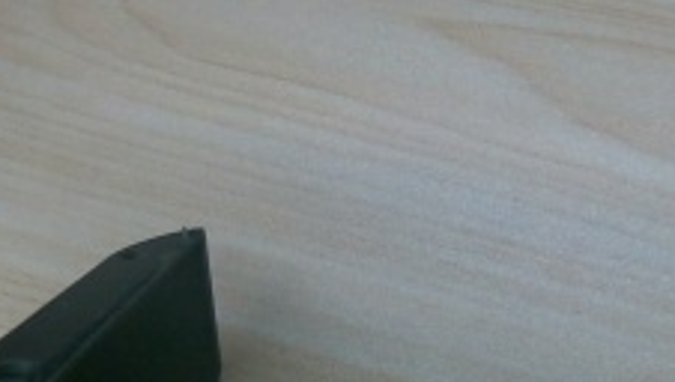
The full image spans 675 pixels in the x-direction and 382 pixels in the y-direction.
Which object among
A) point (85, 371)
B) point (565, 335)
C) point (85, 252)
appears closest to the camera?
point (85, 371)

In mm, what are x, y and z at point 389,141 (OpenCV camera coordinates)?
(10, -9, 118)

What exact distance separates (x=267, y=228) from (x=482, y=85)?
0.157ft

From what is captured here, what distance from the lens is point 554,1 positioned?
13.0 cm

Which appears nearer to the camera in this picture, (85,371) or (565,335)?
(85,371)

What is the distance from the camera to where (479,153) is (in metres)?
0.114

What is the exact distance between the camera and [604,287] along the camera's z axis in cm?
9.9

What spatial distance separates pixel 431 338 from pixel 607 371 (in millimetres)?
27

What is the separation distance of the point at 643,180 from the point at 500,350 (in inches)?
1.58

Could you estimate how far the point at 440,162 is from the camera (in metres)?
0.115

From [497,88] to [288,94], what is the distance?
0.130 feet

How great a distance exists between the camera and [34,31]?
14.5cm

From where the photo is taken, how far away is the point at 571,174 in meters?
0.110

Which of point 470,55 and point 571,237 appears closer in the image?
point 571,237

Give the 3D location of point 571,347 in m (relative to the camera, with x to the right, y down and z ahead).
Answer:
(0.036, 0.024, 0.095)

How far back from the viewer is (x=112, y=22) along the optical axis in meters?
0.143

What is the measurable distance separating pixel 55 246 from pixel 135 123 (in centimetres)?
2.6

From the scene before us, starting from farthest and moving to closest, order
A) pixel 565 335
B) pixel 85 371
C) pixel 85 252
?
pixel 85 252, pixel 565 335, pixel 85 371

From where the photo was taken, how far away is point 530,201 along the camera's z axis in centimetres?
10.8

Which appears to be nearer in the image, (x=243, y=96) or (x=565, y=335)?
(x=565, y=335)

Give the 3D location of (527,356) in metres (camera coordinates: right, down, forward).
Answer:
(0.029, 0.025, 0.096)

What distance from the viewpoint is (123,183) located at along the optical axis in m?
0.123
